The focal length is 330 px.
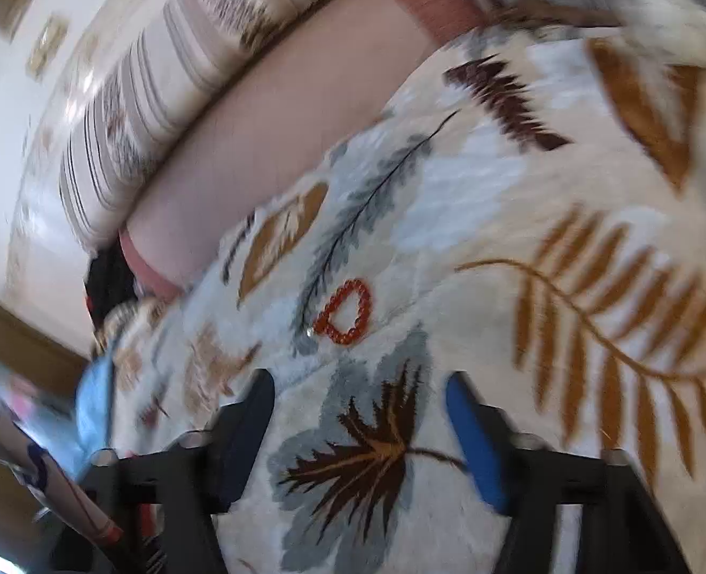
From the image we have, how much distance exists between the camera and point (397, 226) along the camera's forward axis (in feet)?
0.795

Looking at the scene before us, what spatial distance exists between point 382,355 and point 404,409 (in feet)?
0.126

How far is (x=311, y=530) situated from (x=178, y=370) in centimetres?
32.0

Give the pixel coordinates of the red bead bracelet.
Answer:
[345,311]

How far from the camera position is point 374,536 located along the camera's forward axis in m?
0.138

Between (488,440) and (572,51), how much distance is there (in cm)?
29.8

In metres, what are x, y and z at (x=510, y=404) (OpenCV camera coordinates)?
(0.072, 0.054, 0.131)

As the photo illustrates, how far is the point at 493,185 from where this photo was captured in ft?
0.643

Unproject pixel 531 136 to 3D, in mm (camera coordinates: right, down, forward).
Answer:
(127, -109, 192)

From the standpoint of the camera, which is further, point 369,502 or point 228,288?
point 228,288

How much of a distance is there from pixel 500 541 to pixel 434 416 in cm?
7.5

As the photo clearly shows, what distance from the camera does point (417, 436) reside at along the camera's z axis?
0.157 m

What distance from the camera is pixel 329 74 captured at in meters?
0.385

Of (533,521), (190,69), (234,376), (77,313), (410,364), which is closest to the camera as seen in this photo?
(533,521)

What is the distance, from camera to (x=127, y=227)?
0.533m

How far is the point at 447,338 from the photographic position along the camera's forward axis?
171mm

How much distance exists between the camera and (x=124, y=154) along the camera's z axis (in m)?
0.391

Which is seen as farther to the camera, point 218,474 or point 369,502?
point 369,502
